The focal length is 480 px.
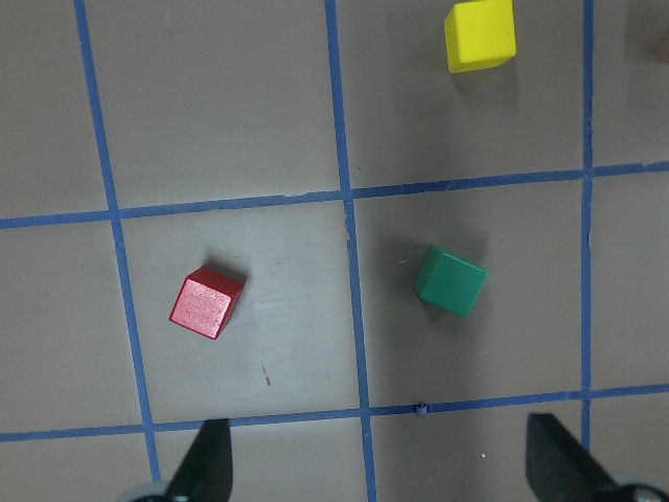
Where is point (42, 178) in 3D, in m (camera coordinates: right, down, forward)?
(-0.298, -0.075, 0.489)

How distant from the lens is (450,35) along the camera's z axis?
442 millimetres

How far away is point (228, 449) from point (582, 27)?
49.6cm

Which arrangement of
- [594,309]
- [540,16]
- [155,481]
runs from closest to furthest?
[540,16] < [594,309] < [155,481]

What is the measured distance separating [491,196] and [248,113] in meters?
0.26

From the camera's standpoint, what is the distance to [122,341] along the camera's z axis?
51.8 centimetres

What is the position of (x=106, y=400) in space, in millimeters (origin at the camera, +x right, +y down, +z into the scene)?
(-253, 161, 529)

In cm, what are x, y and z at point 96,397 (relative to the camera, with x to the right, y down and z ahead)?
(-26.3, 15.8, 52.9)

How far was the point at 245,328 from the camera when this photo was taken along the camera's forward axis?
515 millimetres

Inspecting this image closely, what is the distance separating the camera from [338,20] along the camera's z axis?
461 mm

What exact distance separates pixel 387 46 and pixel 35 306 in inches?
17.71

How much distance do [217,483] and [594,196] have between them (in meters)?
0.47

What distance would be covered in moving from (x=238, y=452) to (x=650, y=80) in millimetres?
572

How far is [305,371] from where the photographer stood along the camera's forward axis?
20.56 inches

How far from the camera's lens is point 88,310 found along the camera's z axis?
0.51m

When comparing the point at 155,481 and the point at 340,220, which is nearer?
the point at 340,220

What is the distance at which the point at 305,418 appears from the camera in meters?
0.53

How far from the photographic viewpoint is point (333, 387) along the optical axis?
0.53 metres

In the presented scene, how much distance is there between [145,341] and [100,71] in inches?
10.88

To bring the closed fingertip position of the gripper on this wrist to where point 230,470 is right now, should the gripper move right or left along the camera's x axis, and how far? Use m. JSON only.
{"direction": "left", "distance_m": 0.045}

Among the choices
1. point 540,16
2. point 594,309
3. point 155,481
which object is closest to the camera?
point 540,16

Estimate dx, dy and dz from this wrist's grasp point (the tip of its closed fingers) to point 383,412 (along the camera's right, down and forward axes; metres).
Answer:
(0.038, 0.117, 0.369)

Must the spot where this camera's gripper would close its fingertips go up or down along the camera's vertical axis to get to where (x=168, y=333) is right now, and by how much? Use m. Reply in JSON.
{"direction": "down", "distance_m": 0.028}

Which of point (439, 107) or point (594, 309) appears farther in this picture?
point (594, 309)

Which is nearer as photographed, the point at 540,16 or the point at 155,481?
the point at 540,16

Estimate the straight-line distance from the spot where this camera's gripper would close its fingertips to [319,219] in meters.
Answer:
0.35

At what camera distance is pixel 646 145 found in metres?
0.48
